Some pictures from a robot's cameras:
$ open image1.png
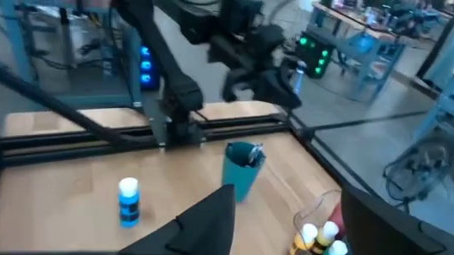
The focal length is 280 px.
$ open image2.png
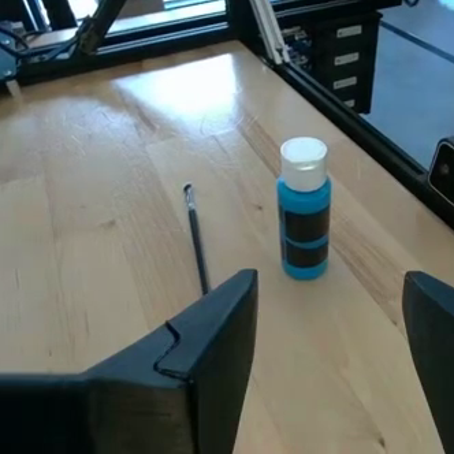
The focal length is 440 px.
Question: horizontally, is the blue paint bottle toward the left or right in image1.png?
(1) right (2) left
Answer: 2

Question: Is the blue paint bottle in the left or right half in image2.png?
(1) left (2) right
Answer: 2

